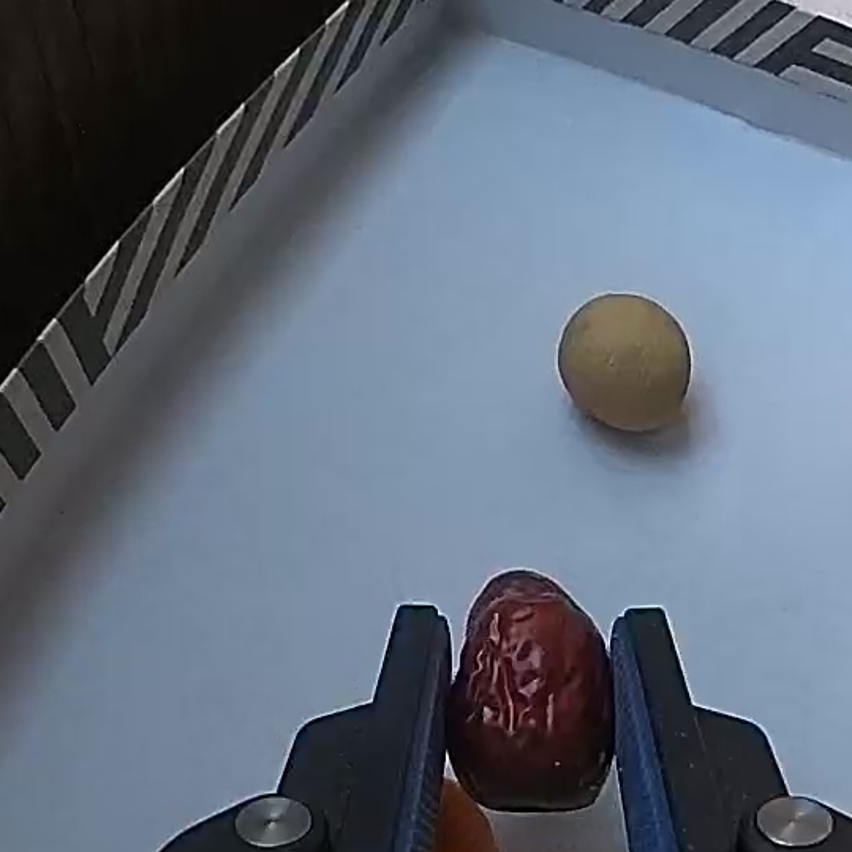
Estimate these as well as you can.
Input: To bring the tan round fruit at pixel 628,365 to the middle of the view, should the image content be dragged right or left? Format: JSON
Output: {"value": "left"}
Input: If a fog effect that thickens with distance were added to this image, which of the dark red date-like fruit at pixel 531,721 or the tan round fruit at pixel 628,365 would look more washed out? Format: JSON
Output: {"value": "the tan round fruit"}
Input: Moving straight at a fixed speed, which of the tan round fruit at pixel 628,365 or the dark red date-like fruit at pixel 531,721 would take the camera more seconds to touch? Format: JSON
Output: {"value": "the tan round fruit"}
